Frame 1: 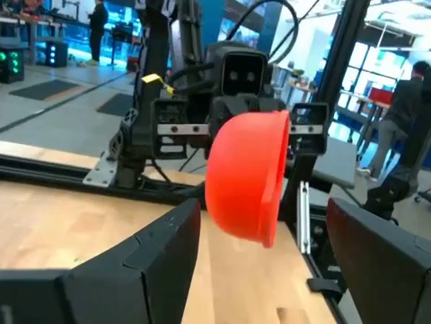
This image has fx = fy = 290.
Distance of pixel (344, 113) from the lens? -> 4.57 m
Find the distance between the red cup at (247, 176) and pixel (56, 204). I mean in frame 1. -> 0.53 m
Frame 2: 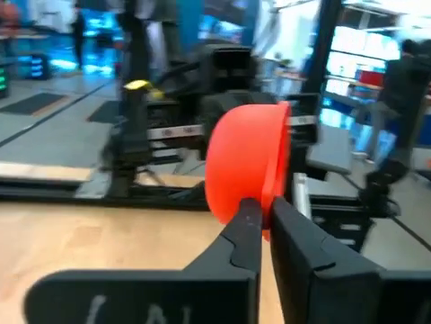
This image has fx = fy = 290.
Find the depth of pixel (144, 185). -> 0.64 m
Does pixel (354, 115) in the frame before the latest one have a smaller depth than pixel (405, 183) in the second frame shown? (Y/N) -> N
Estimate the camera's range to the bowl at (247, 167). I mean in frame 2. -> 0.11 m
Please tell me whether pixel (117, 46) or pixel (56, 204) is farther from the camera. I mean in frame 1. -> Pixel (117, 46)
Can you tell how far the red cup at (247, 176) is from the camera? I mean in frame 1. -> 0.12 m
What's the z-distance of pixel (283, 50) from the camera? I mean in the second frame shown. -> 4.45 m
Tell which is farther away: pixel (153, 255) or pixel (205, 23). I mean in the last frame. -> Pixel (205, 23)
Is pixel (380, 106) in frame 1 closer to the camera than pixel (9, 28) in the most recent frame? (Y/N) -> Y
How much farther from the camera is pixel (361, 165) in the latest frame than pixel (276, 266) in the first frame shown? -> 3.11 m
